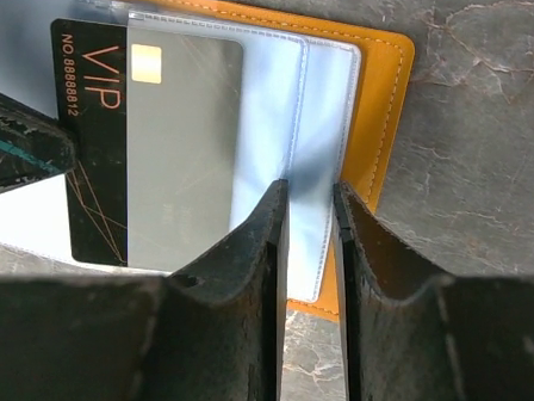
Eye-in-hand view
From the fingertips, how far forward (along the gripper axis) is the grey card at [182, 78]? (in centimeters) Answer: The grey card is 2.1 cm ahead.
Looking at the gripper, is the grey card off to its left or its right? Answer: Confirmed: left.
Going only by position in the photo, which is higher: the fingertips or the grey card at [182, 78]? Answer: In the photo, the grey card at [182, 78] appears higher than the fingertips.
